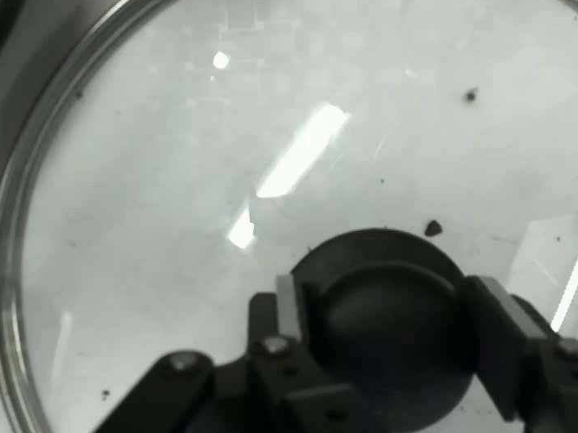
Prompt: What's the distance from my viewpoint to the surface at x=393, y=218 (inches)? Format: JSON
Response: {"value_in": 8.3}

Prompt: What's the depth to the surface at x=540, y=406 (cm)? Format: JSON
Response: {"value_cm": 12.4}

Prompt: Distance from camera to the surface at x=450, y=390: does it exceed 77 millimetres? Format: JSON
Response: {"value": true}

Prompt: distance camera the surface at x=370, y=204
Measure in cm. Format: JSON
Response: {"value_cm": 21.0}

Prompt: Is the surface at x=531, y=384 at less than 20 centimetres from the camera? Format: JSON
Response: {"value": true}

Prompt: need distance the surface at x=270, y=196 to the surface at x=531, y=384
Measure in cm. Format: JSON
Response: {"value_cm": 10.9}

